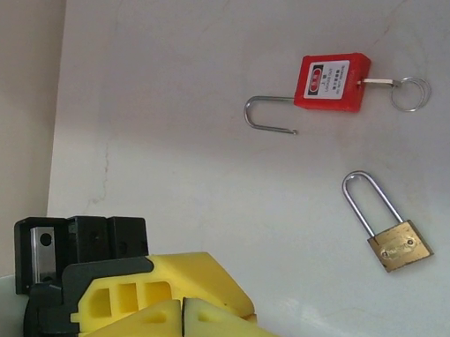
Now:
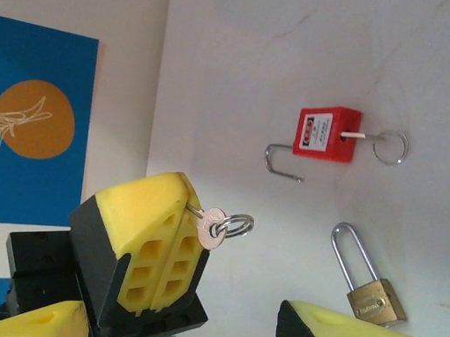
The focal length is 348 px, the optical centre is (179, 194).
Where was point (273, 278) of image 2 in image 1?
[261, 237]
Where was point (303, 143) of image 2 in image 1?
[308, 92]
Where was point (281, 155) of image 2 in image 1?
[263, 109]
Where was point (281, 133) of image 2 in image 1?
[264, 86]
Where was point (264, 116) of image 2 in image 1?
[236, 68]
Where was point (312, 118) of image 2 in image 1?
[321, 66]
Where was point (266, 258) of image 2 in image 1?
[250, 218]
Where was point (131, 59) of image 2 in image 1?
[25, 1]
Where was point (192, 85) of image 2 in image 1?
[121, 35]
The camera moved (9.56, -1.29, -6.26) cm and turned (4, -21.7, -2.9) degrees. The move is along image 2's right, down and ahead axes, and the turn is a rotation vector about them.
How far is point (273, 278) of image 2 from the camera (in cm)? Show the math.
In image 1: (261, 237)
Lens distortion: small
Corrected for the turn = (261, 237) rotated by (-4, 21.7, 2.9) degrees = (421, 281)
Shift in x = 421 - 273 = 148 px
Pixels from centre = 421 - 179 = 242 px
Depth = (focal length * move right - pixels from centre * move ahead) / shift = (348 * 9.56 - 242 * (-6.26)) / 148 = (3326.88 - (-1514.92)) / 148 = 4841.8 / 148 = 32.7 cm
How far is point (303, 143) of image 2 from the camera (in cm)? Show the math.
In image 1: (308, 92)
Lens distortion: small
Corrected for the turn = (308, 92) rotated by (-4, 21.7, 2.9) degrees = (494, 107)
Shift in x = 494 - 303 = 191 px
Pixels from centre = 494 - 179 = 315 px
Depth = (focal length * move right - pixels from centre * move ahead) / shift = (348 * 9.56 - 315 * (-6.26)) / 191 = (3326.88 - (-1971.9)) / 191 = 5298.78 / 191 = 27.7 cm
